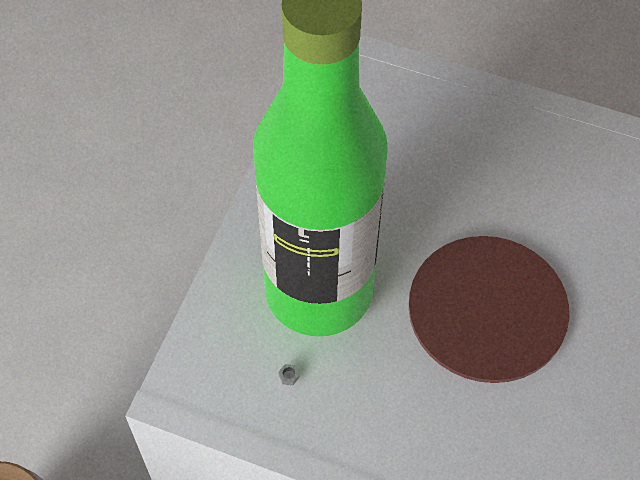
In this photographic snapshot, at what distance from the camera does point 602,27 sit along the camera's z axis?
108.0cm

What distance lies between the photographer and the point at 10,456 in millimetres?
864

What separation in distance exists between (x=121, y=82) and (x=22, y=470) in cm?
43.7

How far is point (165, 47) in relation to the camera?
1.065 metres

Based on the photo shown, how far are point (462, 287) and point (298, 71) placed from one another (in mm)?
220

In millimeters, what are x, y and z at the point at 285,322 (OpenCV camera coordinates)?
(-19, 44, 597)

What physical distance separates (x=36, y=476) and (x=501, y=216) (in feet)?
1.171

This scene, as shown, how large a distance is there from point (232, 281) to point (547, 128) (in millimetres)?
213

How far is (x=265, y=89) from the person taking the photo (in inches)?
40.98

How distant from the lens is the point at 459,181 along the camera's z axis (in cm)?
64.8

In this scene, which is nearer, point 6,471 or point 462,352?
point 462,352

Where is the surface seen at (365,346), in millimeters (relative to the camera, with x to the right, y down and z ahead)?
(24, 57, 596)

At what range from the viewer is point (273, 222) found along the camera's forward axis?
51.1 centimetres

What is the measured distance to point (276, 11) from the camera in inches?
42.84

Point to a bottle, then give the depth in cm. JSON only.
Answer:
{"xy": [320, 174], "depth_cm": 46.8}

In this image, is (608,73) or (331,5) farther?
(608,73)

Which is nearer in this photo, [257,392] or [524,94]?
[257,392]

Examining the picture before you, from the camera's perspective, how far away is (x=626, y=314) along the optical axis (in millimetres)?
606
